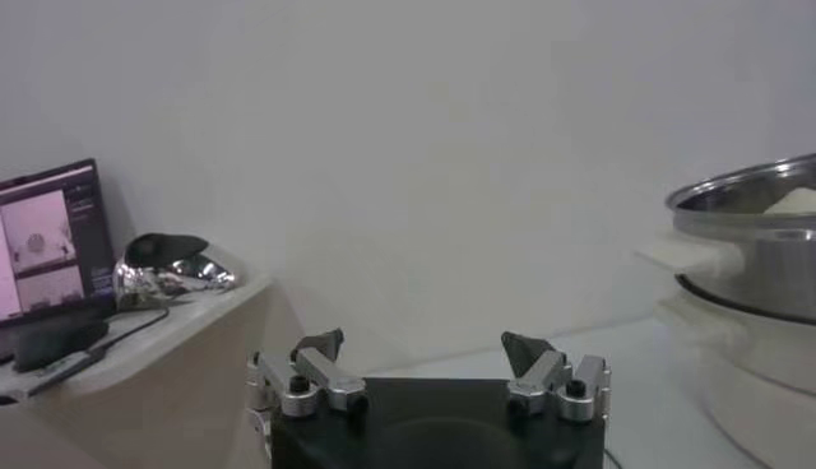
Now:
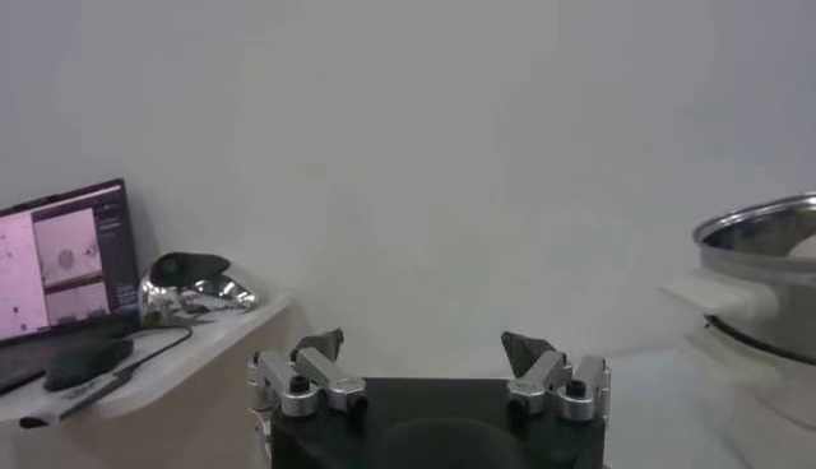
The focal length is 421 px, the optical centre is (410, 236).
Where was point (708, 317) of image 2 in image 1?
[677, 278]
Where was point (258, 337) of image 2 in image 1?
[237, 315]
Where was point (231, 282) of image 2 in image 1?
[210, 262]
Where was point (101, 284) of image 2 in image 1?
[75, 268]
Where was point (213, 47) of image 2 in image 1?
[184, 21]
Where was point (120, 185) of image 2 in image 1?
[91, 165]
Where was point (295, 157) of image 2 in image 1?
[272, 134]
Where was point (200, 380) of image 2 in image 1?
[182, 363]
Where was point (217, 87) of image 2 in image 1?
[189, 62]
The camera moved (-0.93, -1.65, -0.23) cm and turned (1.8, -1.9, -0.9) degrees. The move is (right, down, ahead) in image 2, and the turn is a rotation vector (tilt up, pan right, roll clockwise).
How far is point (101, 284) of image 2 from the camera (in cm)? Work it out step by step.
In image 1: (75, 268)
Lens distortion: small
Without the rotation = (75, 268) rotated by (-1.8, 1.9, 0.9) degrees = (96, 275)
Parallax in y = 275 − 284 = -9 px, too small to triangulate
Depth ≈ 72.5 cm
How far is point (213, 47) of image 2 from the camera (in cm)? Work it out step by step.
In image 1: (184, 21)
Lens distortion: small
Without the rotation = (184, 21) rotated by (-1.8, 1.9, 0.9) degrees = (208, 38)
Parallax in y = 38 − 47 = -9 px, too small to triangulate
Depth ≈ 68.3 cm
